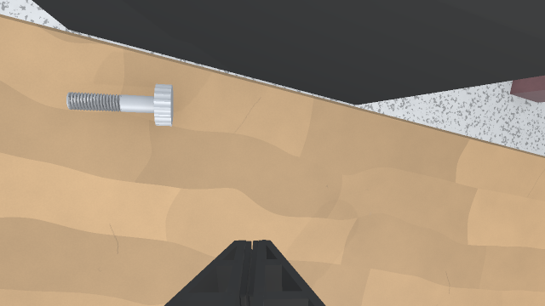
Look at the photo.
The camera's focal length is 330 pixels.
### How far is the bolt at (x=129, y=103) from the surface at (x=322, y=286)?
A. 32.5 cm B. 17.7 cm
B. 17.7 cm

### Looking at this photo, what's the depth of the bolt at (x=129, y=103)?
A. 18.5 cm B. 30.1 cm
A. 18.5 cm

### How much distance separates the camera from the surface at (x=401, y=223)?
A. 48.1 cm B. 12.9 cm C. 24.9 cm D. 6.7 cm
C. 24.9 cm

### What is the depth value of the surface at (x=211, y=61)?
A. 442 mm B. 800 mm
B. 800 mm

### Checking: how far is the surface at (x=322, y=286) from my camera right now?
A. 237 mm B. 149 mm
A. 237 mm

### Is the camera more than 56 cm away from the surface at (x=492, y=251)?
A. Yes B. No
B. No

